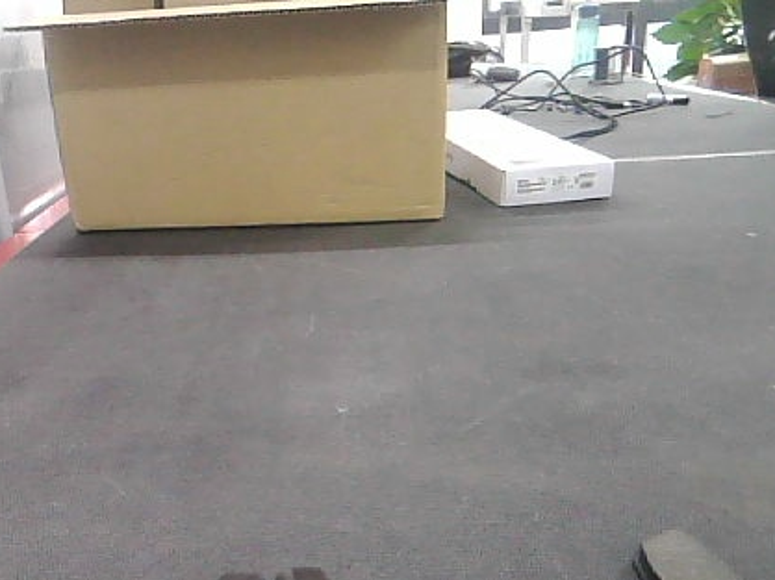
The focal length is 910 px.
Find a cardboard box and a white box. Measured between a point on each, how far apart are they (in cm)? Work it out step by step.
Cardboard box: pixel (280, 110), depth ≈ 106.4 cm
White box: pixel (510, 162), depth ≈ 116.7 cm
Offset across the image ≈ 29.6 cm
Depth offset = 116.7 - 106.4 = 10.3 cm
Total distance = √(offset across the image² + depth offset²) = √(29.6² + 10.3²) = 31.3 cm
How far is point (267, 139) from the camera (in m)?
1.080
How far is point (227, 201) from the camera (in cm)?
111.4
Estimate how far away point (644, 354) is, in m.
0.663
